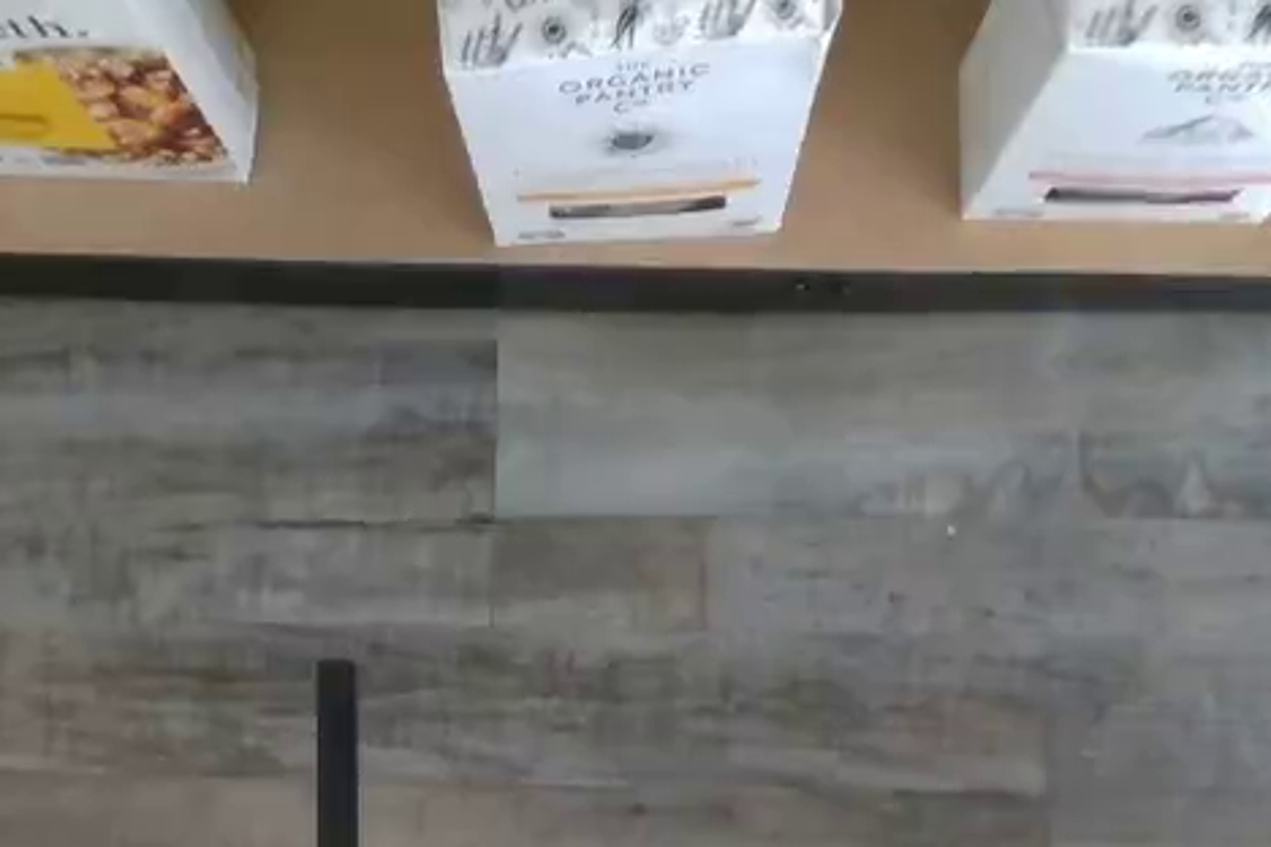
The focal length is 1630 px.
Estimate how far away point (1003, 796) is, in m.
0.724
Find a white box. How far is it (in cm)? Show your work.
Pixel: (631, 61)
Edges: (449, 84), (816, 84)
Size in the image = 816 − 449 = 367 px
True size ≈ 12.1 cm
Distance = focal length × true size ÷ size in the image = 1630 × 12.1 ÷ 367 = 53.7 cm
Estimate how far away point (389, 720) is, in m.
0.751
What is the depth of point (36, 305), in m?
0.785
